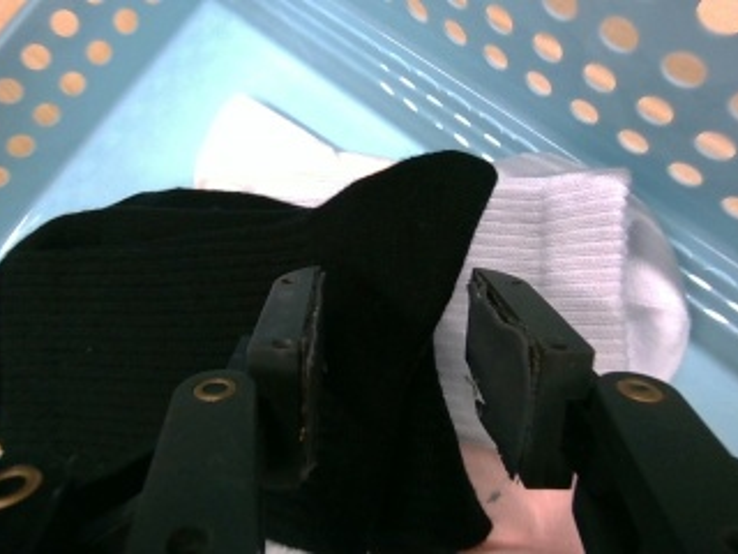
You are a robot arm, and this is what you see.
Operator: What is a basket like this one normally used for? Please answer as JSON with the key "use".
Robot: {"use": "holding or carrying things such as laundry"}
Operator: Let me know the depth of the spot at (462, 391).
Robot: It's 132 millimetres away.
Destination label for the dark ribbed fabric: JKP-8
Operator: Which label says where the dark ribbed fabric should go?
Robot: The dark ribbed fabric should go to JKP-8.
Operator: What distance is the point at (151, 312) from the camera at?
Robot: About 130 millimetres.
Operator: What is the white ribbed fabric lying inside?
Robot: A blue plastic basket.
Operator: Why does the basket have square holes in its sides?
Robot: The holes are round, not square.
